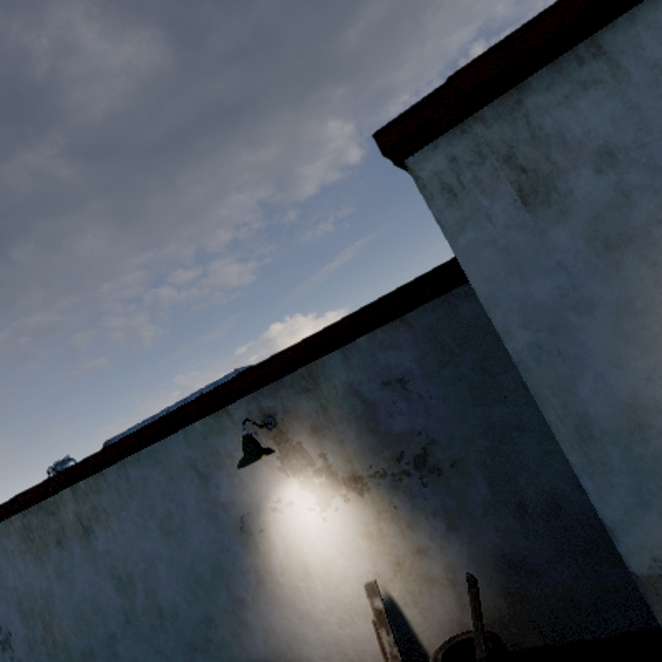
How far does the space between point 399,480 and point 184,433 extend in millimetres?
2818

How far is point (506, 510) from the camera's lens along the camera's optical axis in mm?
5184

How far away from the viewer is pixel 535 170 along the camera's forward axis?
3.31 metres

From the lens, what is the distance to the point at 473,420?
17.1 feet

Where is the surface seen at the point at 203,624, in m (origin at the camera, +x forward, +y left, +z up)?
(6.91, 1.65, -3.69)

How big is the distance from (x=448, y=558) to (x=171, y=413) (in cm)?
360

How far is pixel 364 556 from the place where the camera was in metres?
5.85

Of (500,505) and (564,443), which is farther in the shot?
(500,505)

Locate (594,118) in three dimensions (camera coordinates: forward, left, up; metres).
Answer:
(3.15, -1.52, 1.24)

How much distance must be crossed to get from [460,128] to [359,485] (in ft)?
12.4

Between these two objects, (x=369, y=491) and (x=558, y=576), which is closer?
(x=558, y=576)

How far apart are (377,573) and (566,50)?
5.01 meters

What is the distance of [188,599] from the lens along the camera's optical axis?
275 inches

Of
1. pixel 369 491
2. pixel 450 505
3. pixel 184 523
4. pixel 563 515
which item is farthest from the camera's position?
pixel 184 523

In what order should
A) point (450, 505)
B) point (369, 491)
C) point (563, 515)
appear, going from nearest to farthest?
point (563, 515) < point (450, 505) < point (369, 491)

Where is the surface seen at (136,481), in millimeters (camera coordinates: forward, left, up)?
(7220, 2675, -2049)

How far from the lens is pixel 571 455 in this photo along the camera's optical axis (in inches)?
134

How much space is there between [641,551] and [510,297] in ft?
5.22

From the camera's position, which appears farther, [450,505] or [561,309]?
[450,505]

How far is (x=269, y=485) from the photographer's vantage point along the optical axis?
6.29 m

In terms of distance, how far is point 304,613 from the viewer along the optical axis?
623 cm

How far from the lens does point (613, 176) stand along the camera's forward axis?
3147 millimetres

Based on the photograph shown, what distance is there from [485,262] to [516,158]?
67cm
